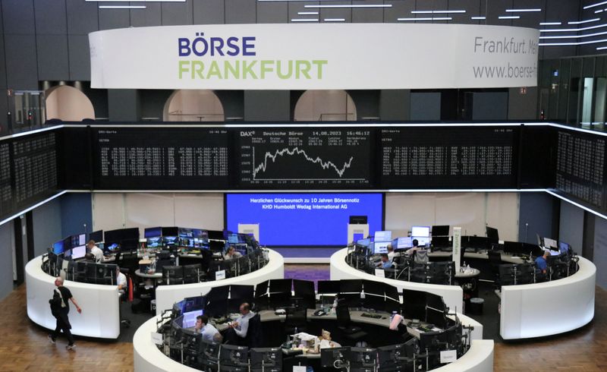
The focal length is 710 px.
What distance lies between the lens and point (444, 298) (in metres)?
12.6

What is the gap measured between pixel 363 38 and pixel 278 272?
30.4 feet

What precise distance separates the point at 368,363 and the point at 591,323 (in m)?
6.66

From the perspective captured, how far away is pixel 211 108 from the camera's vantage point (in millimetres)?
25188

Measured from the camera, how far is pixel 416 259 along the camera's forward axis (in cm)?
1537

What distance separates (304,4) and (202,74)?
44.9 feet

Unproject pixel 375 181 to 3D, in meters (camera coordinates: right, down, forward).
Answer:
(1.77, -0.12, 17.36)

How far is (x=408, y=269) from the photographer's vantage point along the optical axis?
1332 centimetres

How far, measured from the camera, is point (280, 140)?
1714 centimetres

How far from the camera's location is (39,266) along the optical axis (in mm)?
13852

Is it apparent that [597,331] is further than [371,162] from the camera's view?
No

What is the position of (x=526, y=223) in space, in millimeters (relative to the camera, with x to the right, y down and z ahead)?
(5637, 951, 18016)

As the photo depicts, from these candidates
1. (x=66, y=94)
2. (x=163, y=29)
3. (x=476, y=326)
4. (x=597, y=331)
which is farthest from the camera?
(x=66, y=94)

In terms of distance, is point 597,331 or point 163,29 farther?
point 597,331

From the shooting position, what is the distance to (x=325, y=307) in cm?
1196

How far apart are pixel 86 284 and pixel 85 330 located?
32.4 inches

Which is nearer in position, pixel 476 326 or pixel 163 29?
pixel 163 29

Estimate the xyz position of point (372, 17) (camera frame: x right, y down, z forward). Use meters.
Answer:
(1.83, -4.50, 18.98)

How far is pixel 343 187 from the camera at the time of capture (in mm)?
17328

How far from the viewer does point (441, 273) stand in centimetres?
1345

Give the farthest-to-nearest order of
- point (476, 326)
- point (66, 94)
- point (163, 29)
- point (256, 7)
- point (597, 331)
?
point (66, 94) > point (256, 7) > point (597, 331) > point (476, 326) > point (163, 29)

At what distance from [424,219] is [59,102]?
14.1 meters

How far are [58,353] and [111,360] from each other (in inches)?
42.2
